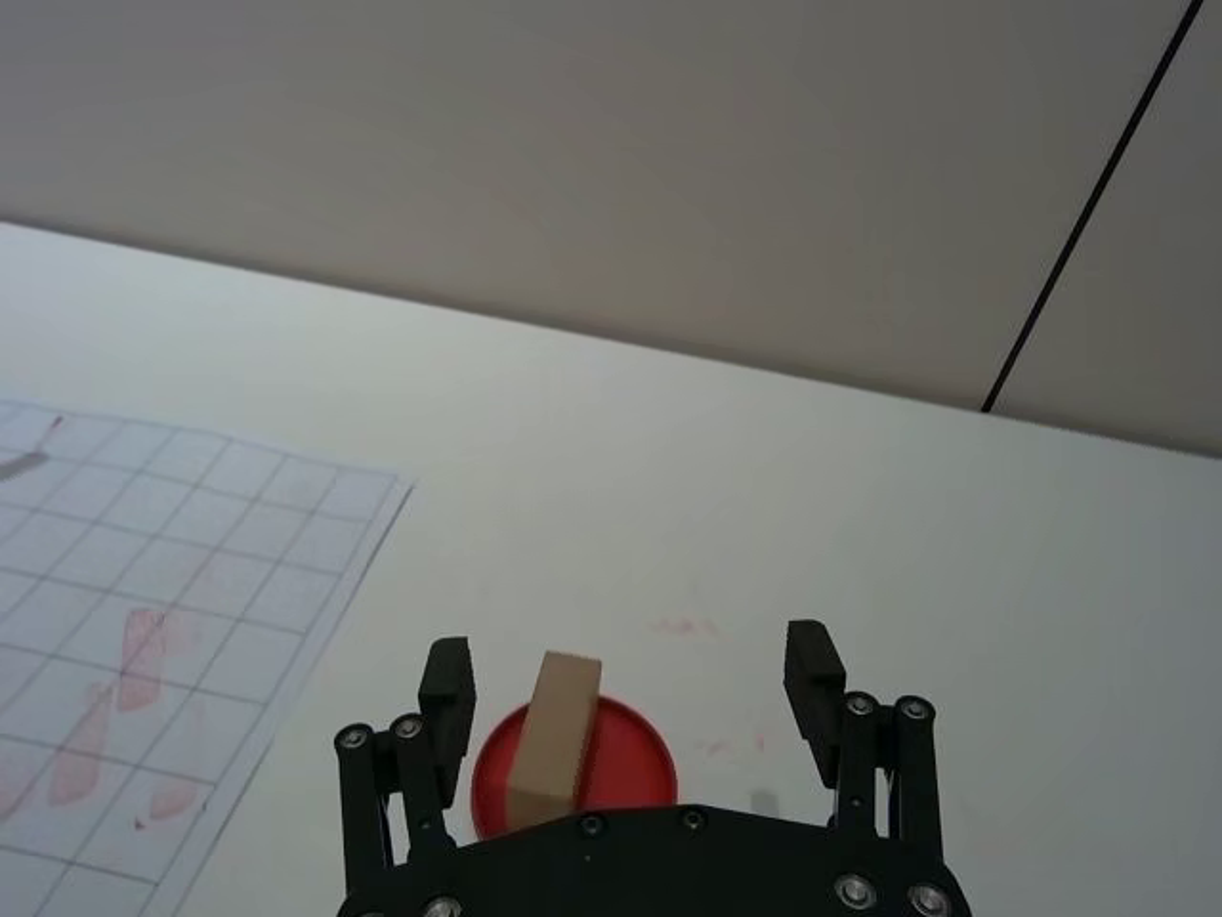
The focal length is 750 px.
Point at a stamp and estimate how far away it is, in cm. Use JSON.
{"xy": [558, 734], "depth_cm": 21.0}
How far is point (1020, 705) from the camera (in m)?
0.289
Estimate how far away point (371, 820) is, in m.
0.133
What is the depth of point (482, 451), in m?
0.356
